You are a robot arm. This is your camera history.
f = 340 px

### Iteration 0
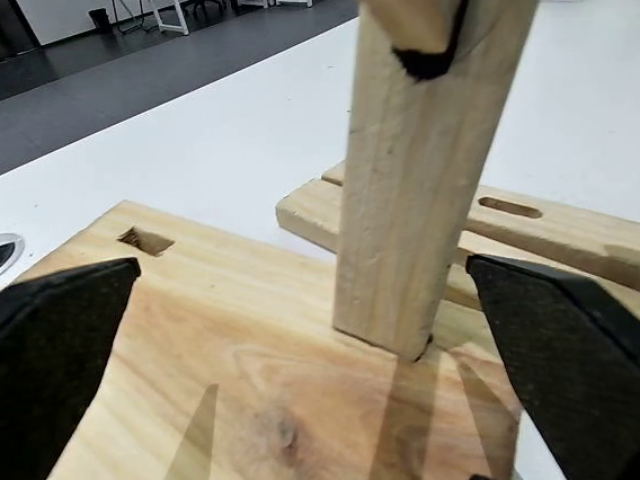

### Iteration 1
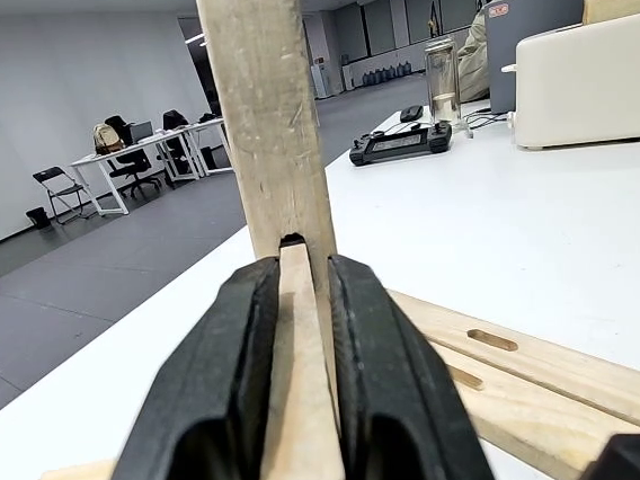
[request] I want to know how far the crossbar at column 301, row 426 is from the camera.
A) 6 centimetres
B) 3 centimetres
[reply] A) 6 centimetres
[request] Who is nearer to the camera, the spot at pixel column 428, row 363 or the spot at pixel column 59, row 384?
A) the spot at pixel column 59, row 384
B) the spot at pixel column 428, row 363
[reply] B) the spot at pixel column 428, row 363
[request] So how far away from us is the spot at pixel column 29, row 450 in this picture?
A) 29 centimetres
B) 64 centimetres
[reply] A) 29 centimetres
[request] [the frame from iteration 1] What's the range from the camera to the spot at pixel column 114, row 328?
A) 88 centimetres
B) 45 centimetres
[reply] B) 45 centimetres
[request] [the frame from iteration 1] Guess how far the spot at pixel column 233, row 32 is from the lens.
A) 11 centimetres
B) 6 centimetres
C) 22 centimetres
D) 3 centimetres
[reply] A) 11 centimetres
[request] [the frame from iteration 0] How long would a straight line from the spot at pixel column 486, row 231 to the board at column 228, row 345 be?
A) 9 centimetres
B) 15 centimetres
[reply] B) 15 centimetres
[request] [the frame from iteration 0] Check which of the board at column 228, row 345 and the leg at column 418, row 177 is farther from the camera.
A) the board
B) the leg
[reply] A) the board
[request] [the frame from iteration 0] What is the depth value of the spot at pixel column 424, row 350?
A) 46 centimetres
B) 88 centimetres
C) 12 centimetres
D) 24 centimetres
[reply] C) 12 centimetres
